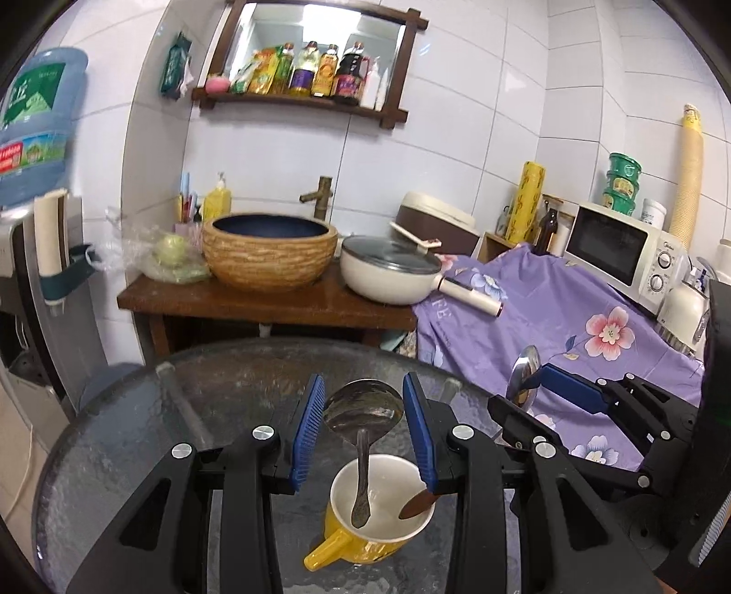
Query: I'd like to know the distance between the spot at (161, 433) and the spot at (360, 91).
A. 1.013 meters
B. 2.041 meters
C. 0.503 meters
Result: A. 1.013 meters
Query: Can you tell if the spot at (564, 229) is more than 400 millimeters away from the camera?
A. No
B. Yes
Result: B. Yes
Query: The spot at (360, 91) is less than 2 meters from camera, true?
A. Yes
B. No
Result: A. Yes
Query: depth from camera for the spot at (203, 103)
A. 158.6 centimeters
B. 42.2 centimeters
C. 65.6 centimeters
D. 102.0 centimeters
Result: C. 65.6 centimeters
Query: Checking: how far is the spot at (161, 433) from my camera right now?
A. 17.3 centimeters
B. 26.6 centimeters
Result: B. 26.6 centimeters
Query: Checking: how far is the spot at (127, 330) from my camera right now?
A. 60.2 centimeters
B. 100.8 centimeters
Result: A. 60.2 centimeters
